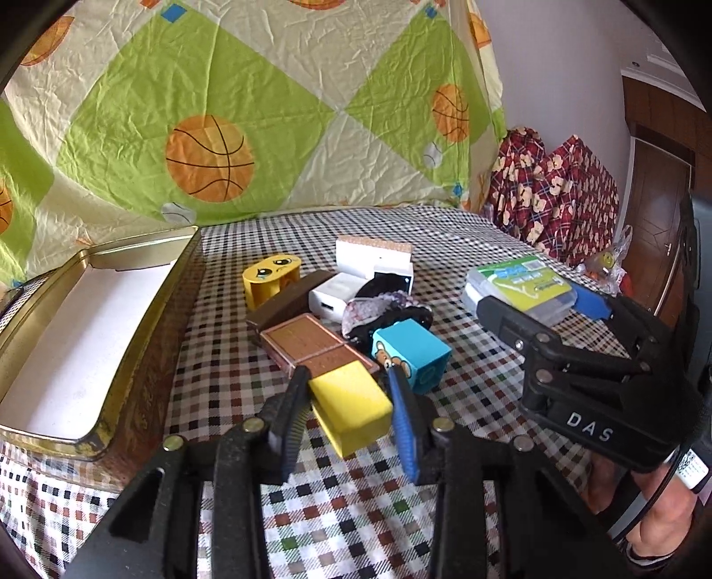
[request] Who is nearer to the camera, the basketball-print sheet at (x=248, y=112) or pixel (x=510, y=431)?
[reply] Pixel (x=510, y=431) is closer to the camera.
[request] Which one is more in the foreground, the blue bear cube at (x=412, y=353) or the yellow face holder at (x=271, y=279)?
[reply] The blue bear cube is closer to the camera.
[request] How far back is the white box at (x=373, y=258) relative to the yellow block at (x=352, y=408), as seen by the camera?
[reply] About 17.1 cm further away.
[request] What distance is the brown chocolate-like bar at (x=311, y=345) from the camera at?
[reply] I'd estimate 16.8 cm.
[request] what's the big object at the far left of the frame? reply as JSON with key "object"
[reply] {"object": "gold-rimmed tray with a white base"}
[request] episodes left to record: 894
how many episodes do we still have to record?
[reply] There are 894 episodes left to record.
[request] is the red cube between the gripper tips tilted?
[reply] Tilted, but it's yellow, not red.
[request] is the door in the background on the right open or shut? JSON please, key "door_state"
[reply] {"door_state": "shut"}
